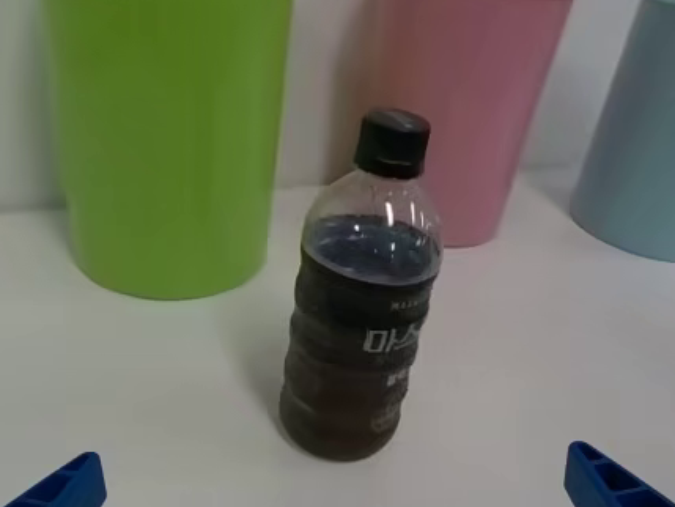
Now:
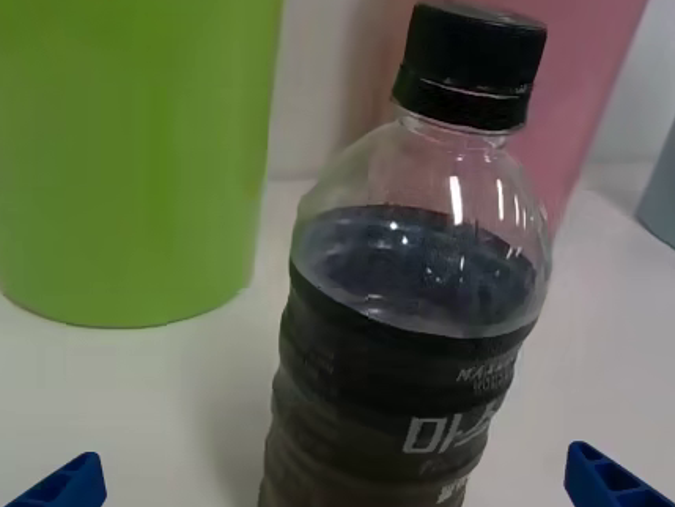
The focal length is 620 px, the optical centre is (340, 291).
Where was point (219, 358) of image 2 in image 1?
[246, 317]
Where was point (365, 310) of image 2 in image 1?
[342, 272]
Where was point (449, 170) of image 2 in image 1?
[385, 199]
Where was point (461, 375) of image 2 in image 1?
[393, 306]
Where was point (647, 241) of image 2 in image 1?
[574, 230]
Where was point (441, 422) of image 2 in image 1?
[384, 333]
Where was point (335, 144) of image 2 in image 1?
[326, 155]
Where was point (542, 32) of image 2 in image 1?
[430, 126]
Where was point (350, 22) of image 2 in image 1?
[336, 62]
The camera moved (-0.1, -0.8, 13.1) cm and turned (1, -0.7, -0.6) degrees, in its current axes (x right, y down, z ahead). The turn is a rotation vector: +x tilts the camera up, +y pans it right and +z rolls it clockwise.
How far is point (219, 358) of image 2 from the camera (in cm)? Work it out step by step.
Same point in image 1: (246, 317)
Lens distortion: small
Without the rotation = (246, 317) rotated by (-1, 0.7, 0.6) degrees = (253, 327)
Disparity in x = 253 - 219 = 34 px
Pixels from centre = 253 - 340 = -87 px
Depth = (focal length × move right - pixels from centre × move ahead) / disparity = (620 × (-0.1) - (-87) × 13.1) / 34 = (-62 - (-1139.7)) / 34 = 1077.7 / 34 = 31.7 cm
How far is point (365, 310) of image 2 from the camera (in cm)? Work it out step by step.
Same point in image 1: (342, 272)
Lens distortion: small
Without the rotation = (342, 272) rotated by (-1, 0.7, 0.6) degrees = (350, 283)
Disparity in y = 283 - 310 = -27 px
Pixels from centre = 283 - 291 = -8 px
Depth = (focal length × move down - pixels from centre × move ahead) / disparity = (620 × (-0.8) - (-8) × 13.1) / (-27) = (-496 - (-104.8)) / (-27) = -391.2 / (-27) = 14.5 cm
